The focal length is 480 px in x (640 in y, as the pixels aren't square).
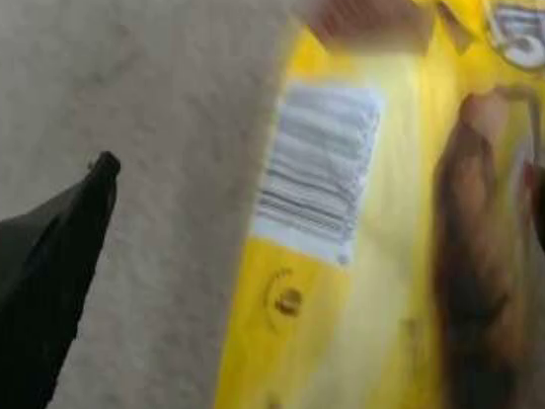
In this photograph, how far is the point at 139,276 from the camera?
0.158 m

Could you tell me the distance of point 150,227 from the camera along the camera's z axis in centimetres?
15.9

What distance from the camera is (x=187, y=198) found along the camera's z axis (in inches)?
6.18

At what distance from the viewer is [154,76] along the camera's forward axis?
165 mm

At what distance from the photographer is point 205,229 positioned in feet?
0.506

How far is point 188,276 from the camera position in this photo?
6.04 inches
